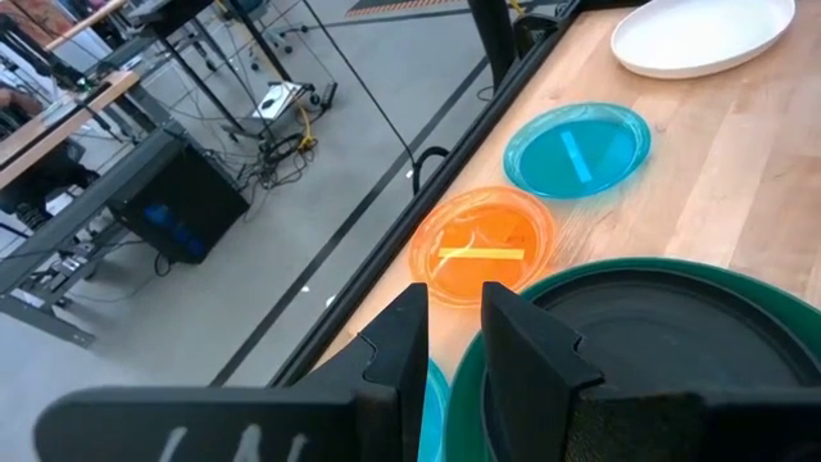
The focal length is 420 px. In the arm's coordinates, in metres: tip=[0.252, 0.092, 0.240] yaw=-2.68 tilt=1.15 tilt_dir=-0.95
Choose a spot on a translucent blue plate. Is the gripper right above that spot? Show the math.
Translucent blue plate: pixel (580, 148)
Going straight down, the gripper lands: below the image
Error right in the image ≈ 0.109 m
Error up in the image ≈ 0.349 m
Image right, in the arm's axes = (cos(yaw), sin(yaw)) = (cos(-2.68), sin(-2.68)) = (-0.895, -0.445)
Image up, in the arm's axes = (-sin(yaw), cos(yaw)) = (0.445, -0.895)
Move = error right × image right + error up × image up = 0.109 × (-0.895, -0.445) + 0.349 × (0.445, -0.895) = (0.058, -0.361) m
Goal = tip + move = (0.252, 0.092) + (0.058, -0.361) = (0.310, -0.269) m
Distance to move = √(0.058² + (-0.361)²) = 0.366 m
Lined up (within 0.02 m)? 0.366 ≥ 0.02, so no
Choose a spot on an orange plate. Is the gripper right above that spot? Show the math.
Orange plate: pixel (491, 223)
Going straight down, the gripper lands: below the image
Error right in the image ≈ -0.010 m
Error up in the image ≈ 0.273 m
Image right, in the arm's axes = (cos(yaw), sin(yaw)) = (cos(-2.68), sin(-2.68)) = (-0.895, -0.445)
Image up, in the arm's axes = (-sin(yaw), cos(yaw)) = (0.445, -0.895)
Move = error right × image right + error up × image up = -0.010 × (-0.895, -0.445) + 0.273 × (0.445, -0.895) = (0.130, -0.240) m
Goal = tip + move = (0.252, 0.092) + (0.130, -0.240) = (0.382, -0.148) m
Distance to move = √(0.130² + (-0.240)²) = 0.273 m
Lined up (within 0.02 m)? 0.273 ≥ 0.02, so no
